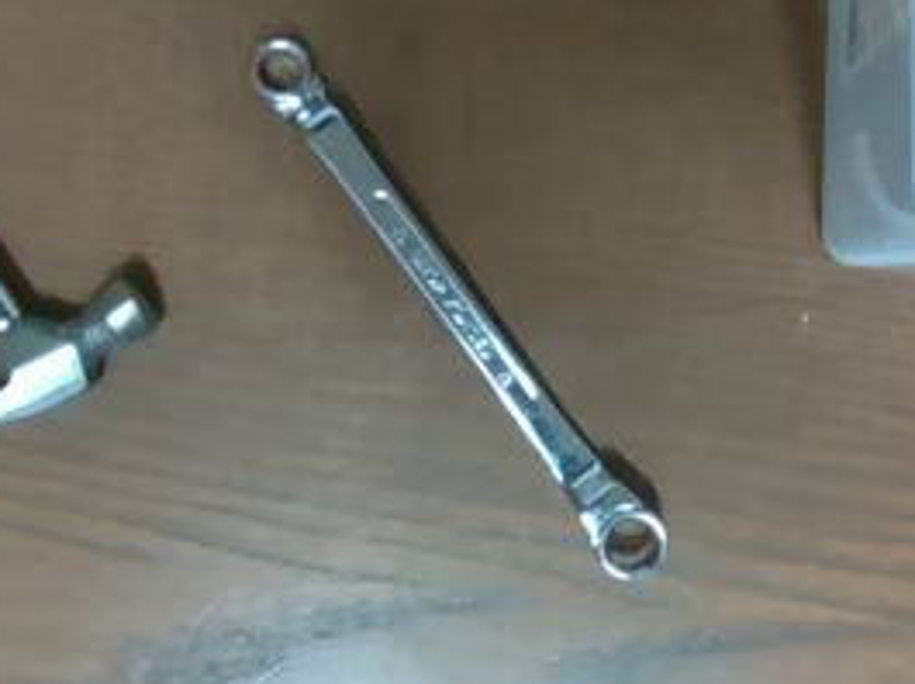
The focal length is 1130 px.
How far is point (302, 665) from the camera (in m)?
0.294
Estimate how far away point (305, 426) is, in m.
0.292
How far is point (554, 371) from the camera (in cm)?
29.5
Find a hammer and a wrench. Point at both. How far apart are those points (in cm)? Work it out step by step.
Hammer: at (56, 350), depth ≈ 27.9 cm
Wrench: at (623, 523), depth ≈ 29.4 cm
Offset in the image plane ≈ 14.9 cm
Depth offset = 29.4 - 27.9 = 1.5 cm
Distance = √(offset in the image plane² + depth offset²) = √(14.9² + 1.5²) = 15.0 cm
